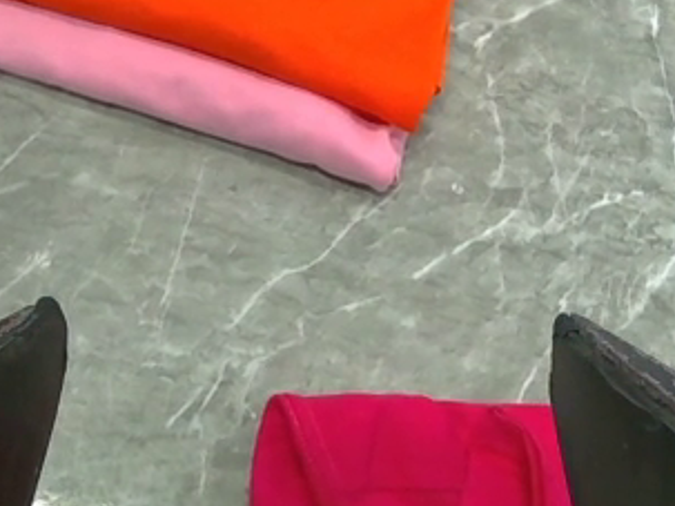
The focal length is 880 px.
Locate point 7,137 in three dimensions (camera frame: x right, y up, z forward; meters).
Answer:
(-0.168, 0.059, 0.441)

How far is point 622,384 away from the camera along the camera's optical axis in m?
0.113

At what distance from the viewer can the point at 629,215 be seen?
522 mm

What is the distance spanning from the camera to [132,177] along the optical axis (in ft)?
1.473

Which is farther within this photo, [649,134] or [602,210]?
[649,134]

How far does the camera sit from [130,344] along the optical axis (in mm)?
408

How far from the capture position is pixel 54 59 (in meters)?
0.445

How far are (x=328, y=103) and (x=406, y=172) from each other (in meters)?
0.068

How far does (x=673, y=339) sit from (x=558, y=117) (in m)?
0.154

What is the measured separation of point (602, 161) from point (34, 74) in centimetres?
33.5

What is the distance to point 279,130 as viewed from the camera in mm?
452

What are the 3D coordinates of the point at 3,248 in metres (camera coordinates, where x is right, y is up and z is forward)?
(-0.159, 0.002, 0.414)

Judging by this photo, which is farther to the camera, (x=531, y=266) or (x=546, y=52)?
(x=546, y=52)

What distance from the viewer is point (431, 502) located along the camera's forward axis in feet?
1.300

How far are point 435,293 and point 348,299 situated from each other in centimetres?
4.8

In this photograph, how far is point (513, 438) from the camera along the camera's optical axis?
421 mm

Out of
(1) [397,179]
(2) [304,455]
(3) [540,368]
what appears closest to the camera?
(2) [304,455]

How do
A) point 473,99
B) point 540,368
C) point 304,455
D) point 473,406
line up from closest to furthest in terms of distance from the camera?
1. point 304,455
2. point 473,406
3. point 540,368
4. point 473,99

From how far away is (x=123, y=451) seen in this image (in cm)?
38.5

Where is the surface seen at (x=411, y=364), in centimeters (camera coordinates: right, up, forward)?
(3.7, -5.6, 44.0)

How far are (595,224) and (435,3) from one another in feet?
0.523

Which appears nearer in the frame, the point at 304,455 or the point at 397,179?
the point at 304,455

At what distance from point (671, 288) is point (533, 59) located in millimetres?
171
